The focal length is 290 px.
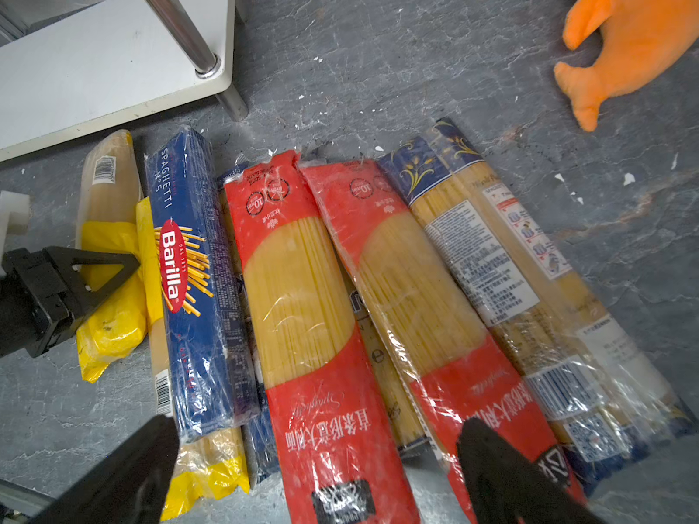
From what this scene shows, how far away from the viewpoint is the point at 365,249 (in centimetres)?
23.3

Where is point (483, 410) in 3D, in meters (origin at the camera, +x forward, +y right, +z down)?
(0.193, 0.082, 0.086)

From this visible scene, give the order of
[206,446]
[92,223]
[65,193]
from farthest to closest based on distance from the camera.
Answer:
[65,193], [92,223], [206,446]

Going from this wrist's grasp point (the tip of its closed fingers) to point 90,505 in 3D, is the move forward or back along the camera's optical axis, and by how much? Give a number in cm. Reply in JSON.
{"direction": "back", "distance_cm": 3.9}

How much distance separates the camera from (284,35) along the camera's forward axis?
382 mm

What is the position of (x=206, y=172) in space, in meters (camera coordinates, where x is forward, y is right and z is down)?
(0.276, -0.142, -0.083)

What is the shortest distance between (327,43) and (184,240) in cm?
29.1

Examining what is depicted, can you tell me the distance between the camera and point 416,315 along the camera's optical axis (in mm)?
216

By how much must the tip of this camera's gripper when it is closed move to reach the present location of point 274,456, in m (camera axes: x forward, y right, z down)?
(0.129, -0.047, 0.091)

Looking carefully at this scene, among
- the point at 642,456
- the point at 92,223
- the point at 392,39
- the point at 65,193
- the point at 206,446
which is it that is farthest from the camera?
the point at 65,193

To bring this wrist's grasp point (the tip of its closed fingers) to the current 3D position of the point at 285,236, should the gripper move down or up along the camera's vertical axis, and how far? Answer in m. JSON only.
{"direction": "up", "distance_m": 0.070}

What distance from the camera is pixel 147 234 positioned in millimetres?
302

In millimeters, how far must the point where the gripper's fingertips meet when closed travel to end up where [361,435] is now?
110

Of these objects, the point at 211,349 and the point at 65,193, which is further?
the point at 65,193

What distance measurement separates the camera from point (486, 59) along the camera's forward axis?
32.0 cm

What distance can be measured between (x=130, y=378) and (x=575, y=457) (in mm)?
388

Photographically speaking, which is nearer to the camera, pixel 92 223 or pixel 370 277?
pixel 370 277

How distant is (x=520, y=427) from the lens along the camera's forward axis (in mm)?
192

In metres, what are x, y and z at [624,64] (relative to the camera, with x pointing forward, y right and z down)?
(0.261, 0.217, -0.148)

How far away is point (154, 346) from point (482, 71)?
418mm

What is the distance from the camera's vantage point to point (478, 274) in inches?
9.29

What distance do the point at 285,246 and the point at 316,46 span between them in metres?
0.277

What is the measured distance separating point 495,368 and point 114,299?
345 mm

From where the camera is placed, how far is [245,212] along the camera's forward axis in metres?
0.259

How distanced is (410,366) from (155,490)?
163 mm

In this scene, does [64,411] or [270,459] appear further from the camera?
[64,411]

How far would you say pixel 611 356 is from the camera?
209mm
